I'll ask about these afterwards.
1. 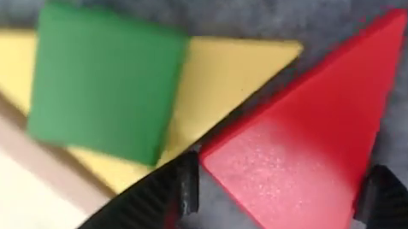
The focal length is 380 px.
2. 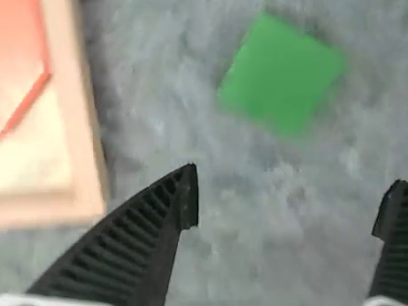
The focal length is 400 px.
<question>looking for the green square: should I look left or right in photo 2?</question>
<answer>right</answer>
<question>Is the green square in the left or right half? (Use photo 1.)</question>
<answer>left</answer>
